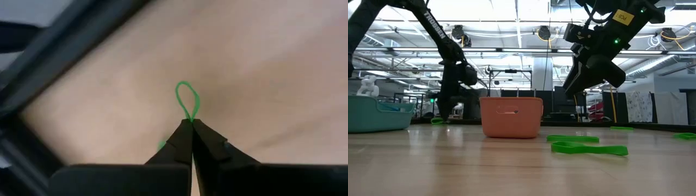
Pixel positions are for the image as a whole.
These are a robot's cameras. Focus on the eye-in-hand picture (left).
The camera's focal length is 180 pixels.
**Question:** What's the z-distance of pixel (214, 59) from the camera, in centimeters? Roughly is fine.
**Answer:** approximately 10 centimeters

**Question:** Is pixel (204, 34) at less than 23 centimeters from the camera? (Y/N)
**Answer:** Y

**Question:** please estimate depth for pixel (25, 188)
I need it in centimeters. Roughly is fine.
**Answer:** approximately 14 centimeters

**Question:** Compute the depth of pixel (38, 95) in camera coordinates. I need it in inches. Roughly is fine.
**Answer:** approximately 5 inches

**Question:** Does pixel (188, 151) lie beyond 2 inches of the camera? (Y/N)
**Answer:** Y

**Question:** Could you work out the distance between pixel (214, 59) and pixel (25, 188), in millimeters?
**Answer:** approximately 179 millimeters

